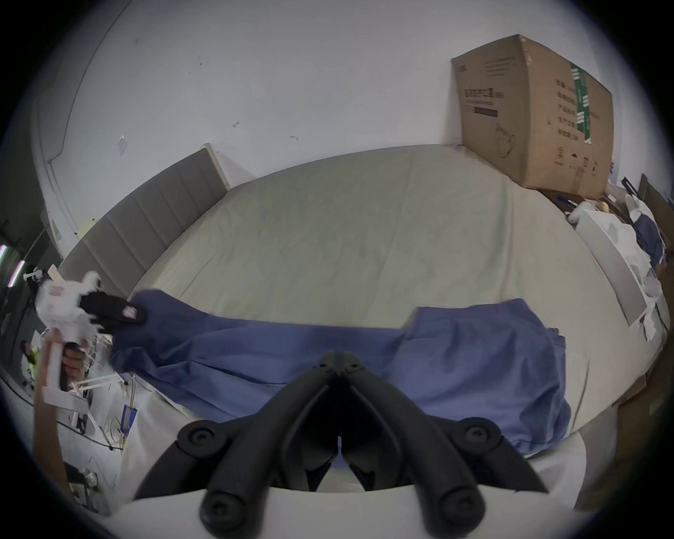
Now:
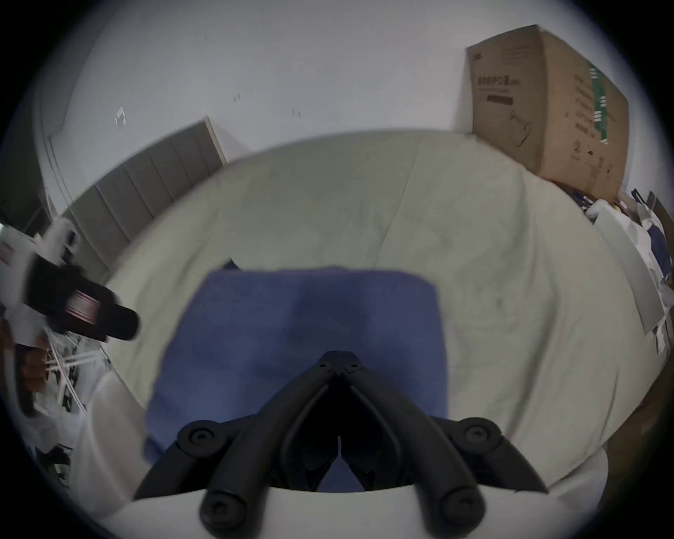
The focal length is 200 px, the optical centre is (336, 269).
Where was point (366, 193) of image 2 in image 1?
[365, 227]
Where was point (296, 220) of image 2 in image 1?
[309, 256]
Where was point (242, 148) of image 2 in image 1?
[245, 174]
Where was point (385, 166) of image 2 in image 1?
[380, 196]
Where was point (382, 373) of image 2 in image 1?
[381, 371]
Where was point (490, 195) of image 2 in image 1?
[472, 218]
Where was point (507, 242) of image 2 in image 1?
[482, 263]
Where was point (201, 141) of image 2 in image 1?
[205, 169]
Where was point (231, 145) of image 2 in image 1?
[235, 172]
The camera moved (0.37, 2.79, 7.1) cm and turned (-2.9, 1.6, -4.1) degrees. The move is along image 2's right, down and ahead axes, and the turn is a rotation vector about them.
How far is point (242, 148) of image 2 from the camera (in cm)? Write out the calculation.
Match in image 1: (245, 174)
Lens distortion: too large to triangulate
Depth ≈ 103.3 cm
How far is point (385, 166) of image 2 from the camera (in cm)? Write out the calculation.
Match in image 1: (380, 196)
Lens distortion: too large to triangulate
Depth ≈ 40.2 cm
